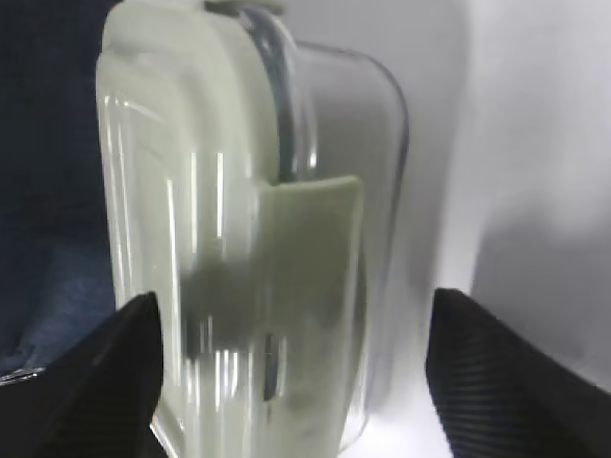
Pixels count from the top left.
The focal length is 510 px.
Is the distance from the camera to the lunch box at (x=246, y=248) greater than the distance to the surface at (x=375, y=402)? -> nope
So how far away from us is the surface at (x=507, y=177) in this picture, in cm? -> 12.0 cm
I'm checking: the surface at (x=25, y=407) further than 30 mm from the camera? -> yep
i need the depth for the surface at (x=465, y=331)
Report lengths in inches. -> 3.9 in
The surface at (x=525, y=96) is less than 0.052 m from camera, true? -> nope
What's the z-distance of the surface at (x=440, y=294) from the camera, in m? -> 0.114 m
